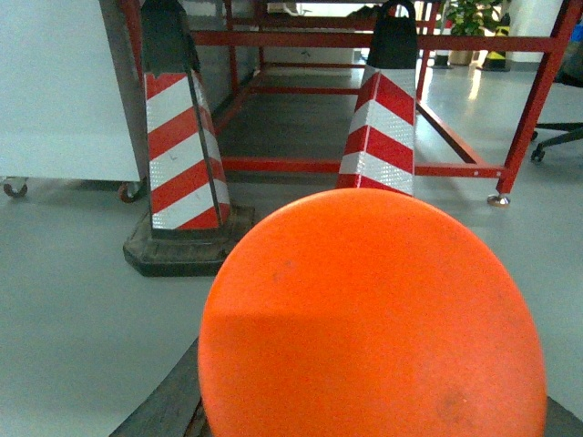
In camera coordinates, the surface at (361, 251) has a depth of 3 inches.
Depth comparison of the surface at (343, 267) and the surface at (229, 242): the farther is the surface at (229, 242).
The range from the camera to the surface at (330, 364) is 3 inches.
